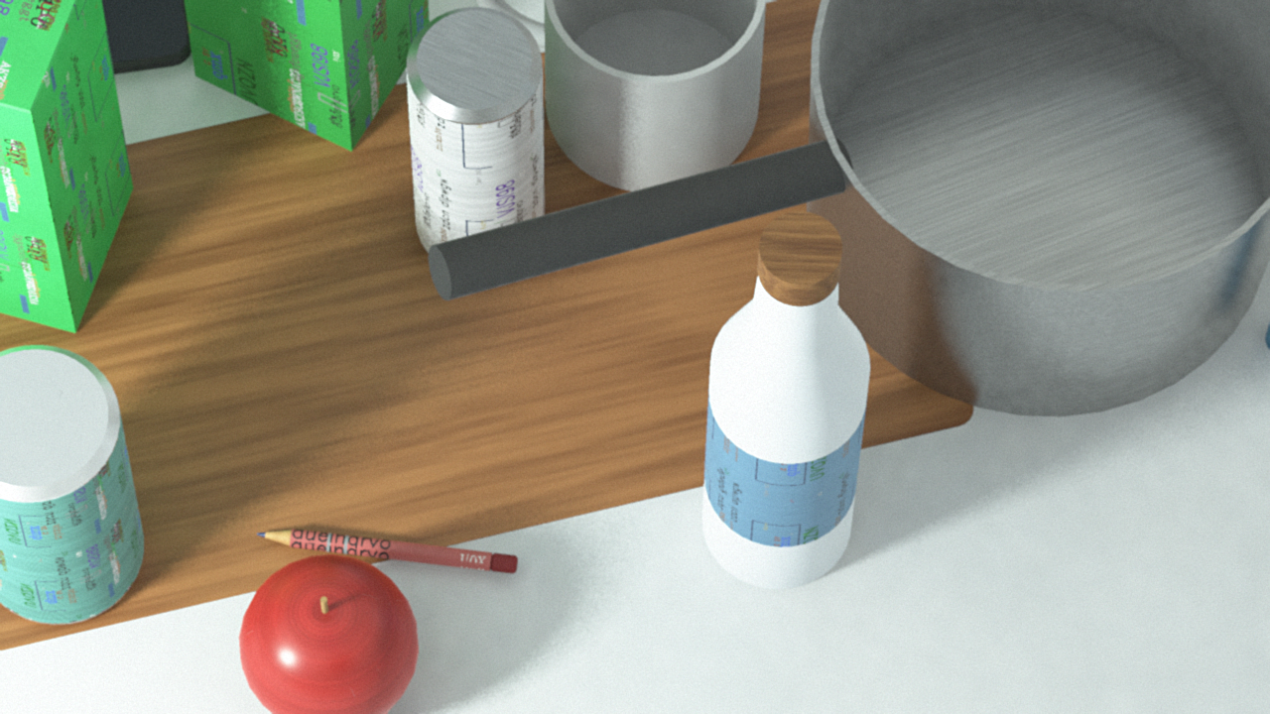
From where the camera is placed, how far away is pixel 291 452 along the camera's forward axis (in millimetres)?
1933

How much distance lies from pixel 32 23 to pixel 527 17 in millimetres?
261

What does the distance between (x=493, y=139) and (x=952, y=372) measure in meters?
0.213

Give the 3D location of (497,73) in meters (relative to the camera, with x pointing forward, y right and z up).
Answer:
(1.860, -0.053, 0.110)

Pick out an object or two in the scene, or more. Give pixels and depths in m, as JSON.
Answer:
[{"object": "pot", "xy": [996, 186], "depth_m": 1.988}]

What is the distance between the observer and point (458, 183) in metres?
1.898

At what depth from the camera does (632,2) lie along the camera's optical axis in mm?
2019

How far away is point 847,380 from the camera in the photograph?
1.779 m

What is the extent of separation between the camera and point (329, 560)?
1850 millimetres

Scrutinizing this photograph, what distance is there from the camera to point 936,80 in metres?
2.011

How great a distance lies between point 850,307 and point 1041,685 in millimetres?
177

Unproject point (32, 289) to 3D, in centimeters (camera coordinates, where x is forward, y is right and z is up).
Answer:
(193.1, -24.3, 2.7)

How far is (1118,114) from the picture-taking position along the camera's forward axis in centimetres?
200.4

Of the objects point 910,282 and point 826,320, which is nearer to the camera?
point 826,320

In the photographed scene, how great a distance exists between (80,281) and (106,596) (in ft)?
0.452

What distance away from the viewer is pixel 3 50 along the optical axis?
5.931ft

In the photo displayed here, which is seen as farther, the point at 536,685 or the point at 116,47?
the point at 116,47

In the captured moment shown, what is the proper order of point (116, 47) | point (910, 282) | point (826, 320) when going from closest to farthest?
1. point (826, 320)
2. point (910, 282)
3. point (116, 47)
